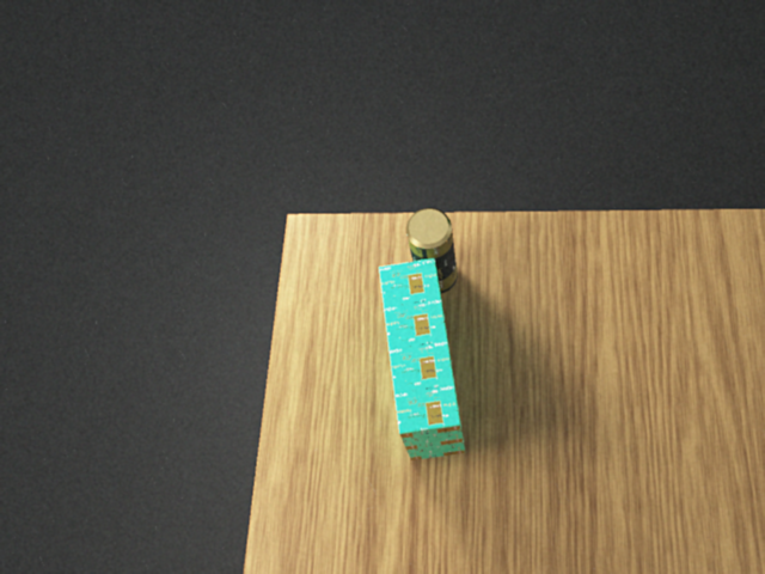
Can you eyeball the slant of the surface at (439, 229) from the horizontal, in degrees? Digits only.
0
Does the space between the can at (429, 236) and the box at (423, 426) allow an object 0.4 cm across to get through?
yep
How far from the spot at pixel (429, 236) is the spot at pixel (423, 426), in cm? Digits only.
21.8
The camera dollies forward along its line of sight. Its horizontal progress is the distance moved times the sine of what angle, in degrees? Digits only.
26
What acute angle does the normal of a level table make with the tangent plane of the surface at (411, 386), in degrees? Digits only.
90
